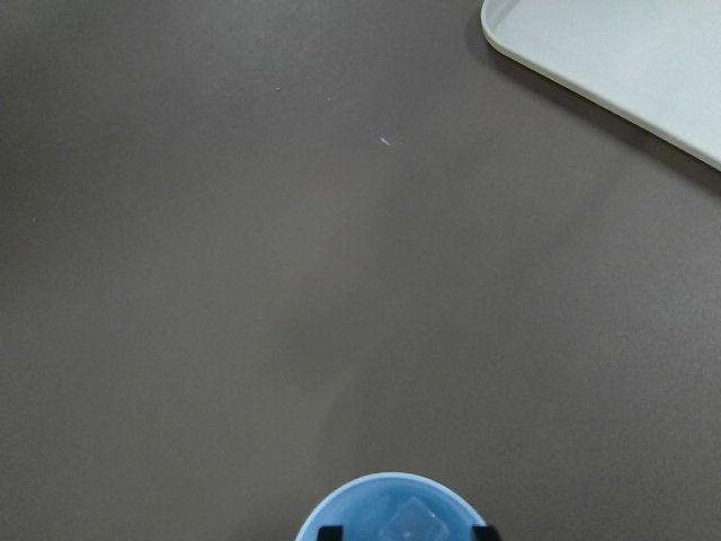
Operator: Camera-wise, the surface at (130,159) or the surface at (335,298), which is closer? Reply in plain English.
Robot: That's the surface at (335,298).
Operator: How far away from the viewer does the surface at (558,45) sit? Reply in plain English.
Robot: It's about 342 millimeters away.
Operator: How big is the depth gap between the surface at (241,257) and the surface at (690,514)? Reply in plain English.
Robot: The surface at (241,257) is 72 millimeters farther back.
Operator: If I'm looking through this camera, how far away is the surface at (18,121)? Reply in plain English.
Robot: Depth: 373 millimeters.
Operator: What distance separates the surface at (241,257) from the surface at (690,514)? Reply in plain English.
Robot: Approximately 267 millimeters.
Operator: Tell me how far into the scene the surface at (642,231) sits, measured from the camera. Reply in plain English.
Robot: Estimated at 294 millimeters.
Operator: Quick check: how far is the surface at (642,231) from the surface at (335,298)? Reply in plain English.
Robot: It comes to 178 millimeters.
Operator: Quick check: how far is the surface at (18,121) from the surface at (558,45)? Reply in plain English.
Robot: I get 379 millimeters.
